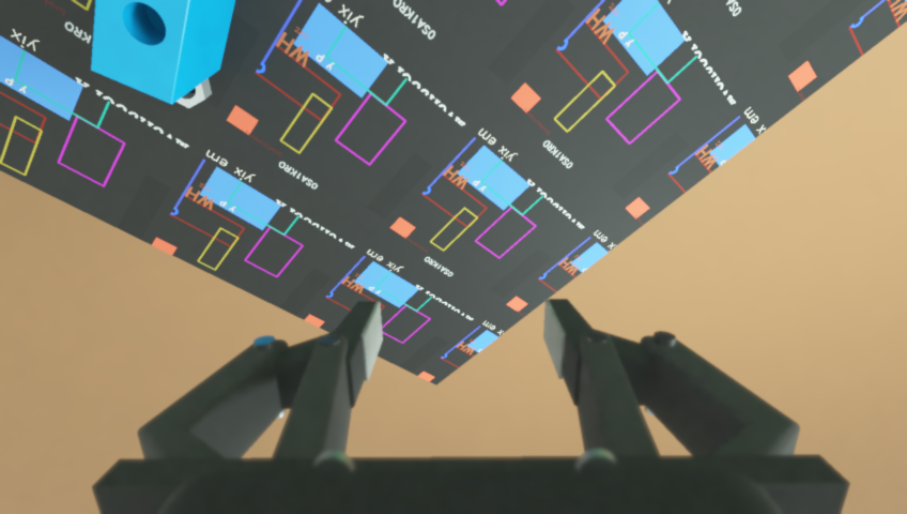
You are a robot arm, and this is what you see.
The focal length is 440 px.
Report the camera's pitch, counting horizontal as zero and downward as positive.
53°

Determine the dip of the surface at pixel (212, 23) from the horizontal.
90°

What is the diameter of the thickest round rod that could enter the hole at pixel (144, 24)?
2 cm

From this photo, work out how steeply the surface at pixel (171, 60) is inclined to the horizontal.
1°

